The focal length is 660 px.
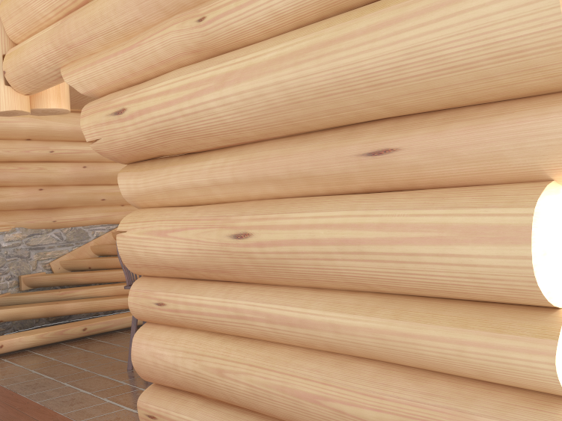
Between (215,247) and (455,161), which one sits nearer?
(455,161)

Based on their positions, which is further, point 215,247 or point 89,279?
point 89,279

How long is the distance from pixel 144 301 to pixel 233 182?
3.73ft

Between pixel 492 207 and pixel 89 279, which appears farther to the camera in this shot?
pixel 89 279

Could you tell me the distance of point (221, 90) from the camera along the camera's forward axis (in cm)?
343

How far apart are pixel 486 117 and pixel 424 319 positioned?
2.72 feet

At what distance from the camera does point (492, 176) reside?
253cm

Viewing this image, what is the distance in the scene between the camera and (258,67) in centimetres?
323

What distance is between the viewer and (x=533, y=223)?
226 cm

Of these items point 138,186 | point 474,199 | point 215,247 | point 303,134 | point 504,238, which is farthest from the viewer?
point 138,186

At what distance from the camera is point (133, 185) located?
4435 mm

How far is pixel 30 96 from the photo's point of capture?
6248mm

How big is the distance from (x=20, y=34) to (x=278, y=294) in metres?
3.93

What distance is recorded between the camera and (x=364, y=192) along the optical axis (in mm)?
3069

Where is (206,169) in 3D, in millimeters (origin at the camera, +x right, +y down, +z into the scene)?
(-429, -238, 3828)

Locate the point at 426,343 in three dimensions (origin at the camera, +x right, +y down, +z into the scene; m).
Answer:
(0.57, 0.52, 2.62)

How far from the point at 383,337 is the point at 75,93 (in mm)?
6048

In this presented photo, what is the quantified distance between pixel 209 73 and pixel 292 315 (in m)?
1.38

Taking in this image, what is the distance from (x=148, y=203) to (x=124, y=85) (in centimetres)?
86

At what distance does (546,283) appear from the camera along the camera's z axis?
230 centimetres

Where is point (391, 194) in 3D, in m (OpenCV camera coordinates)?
(0.47, -0.07, 2.84)

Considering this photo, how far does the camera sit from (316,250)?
9.88ft

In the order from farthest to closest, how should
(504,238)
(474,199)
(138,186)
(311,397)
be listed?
(138,186) → (311,397) → (474,199) → (504,238)
